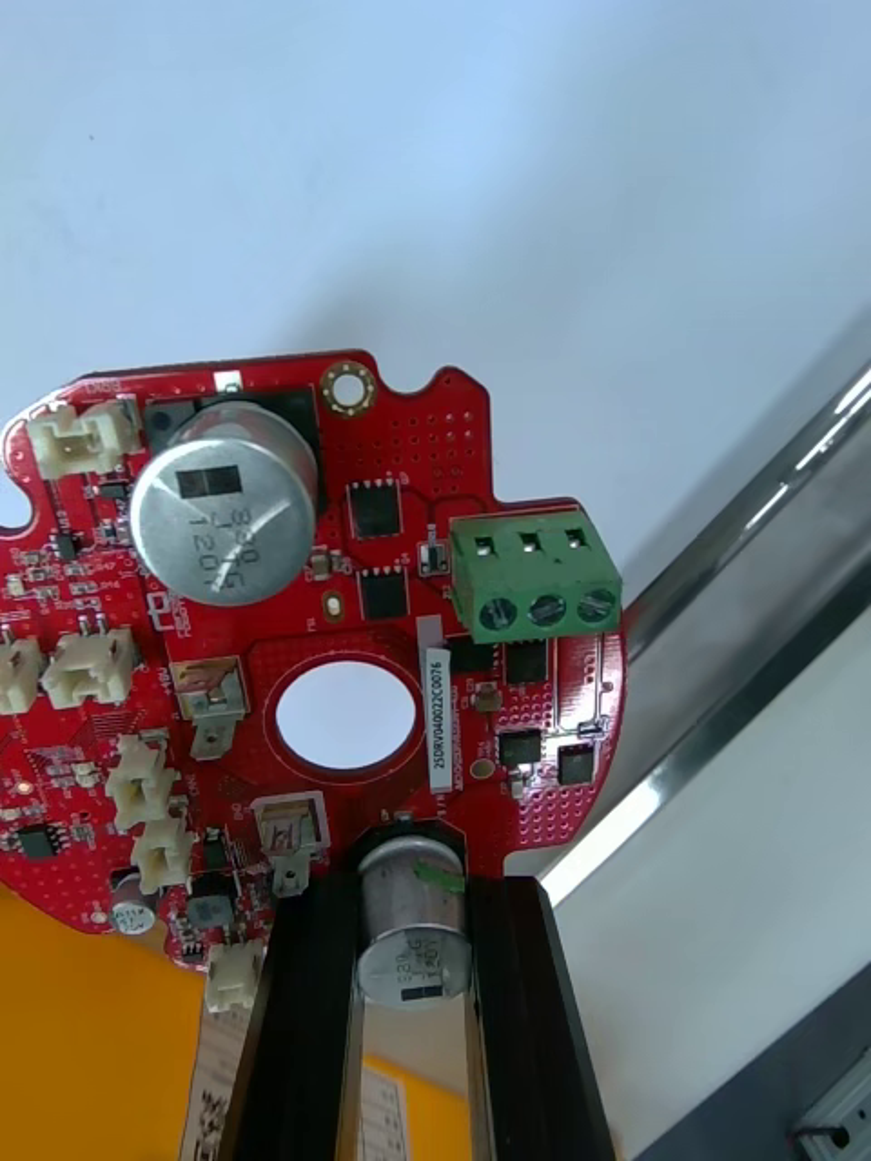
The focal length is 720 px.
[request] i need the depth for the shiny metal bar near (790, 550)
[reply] 160mm
